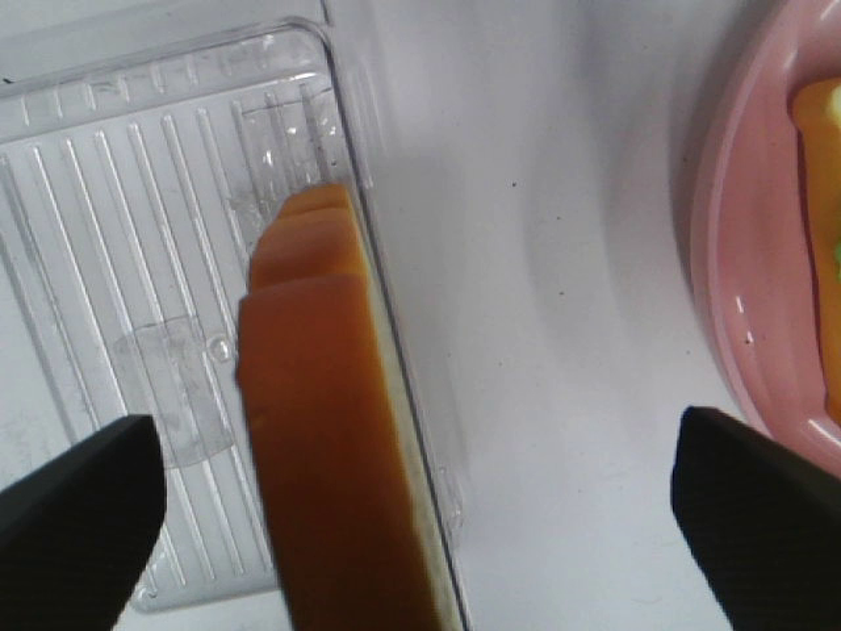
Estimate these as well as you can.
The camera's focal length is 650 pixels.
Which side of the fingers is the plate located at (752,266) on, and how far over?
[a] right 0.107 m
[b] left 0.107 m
[a] right 0.107 m
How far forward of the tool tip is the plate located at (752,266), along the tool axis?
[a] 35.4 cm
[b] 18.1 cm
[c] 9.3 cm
[c] 9.3 cm
